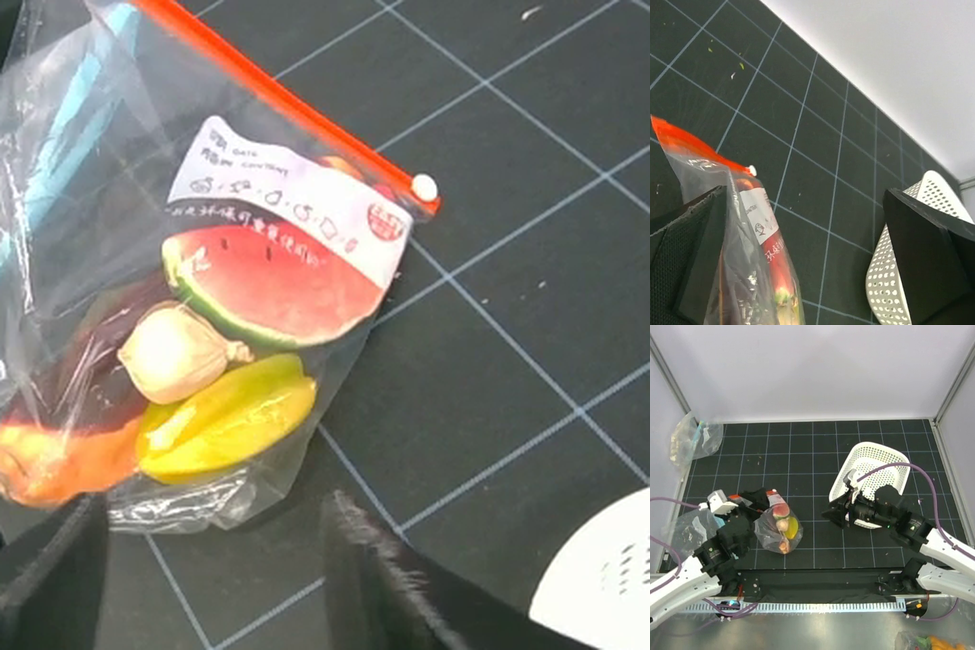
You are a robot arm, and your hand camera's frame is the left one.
- width of the peach ball @ x=176, y=353: 44 mm
- estimated 3D distance, the watermelon slice @ x=271, y=290 to the bag @ x=52, y=214: 106 mm
